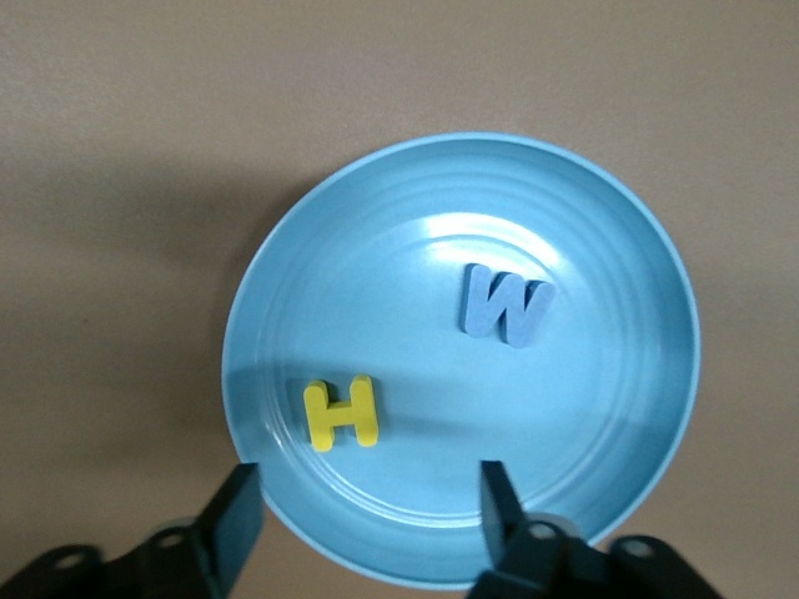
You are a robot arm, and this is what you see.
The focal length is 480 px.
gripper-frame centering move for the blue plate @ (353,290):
1 cm left, 6 cm up
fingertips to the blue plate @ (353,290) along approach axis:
5 cm
